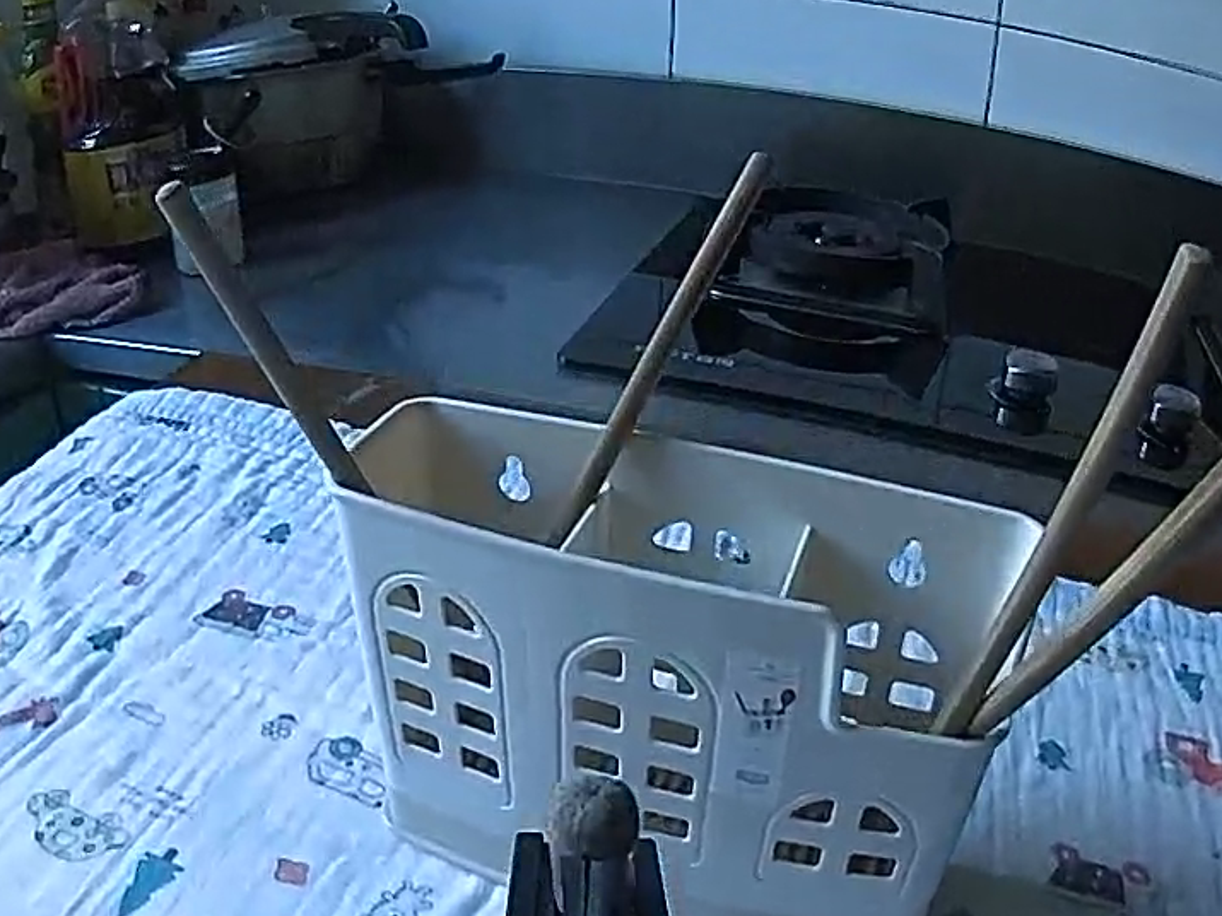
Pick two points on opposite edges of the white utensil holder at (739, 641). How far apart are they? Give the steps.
Real span ≈ 18.0 cm
Edges: (360, 616), (987, 756)
Span in the image = √((987 − 360)² + (756 − 616)²) = 642 px
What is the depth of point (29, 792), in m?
0.373
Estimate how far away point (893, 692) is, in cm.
31.7
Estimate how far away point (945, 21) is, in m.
0.866
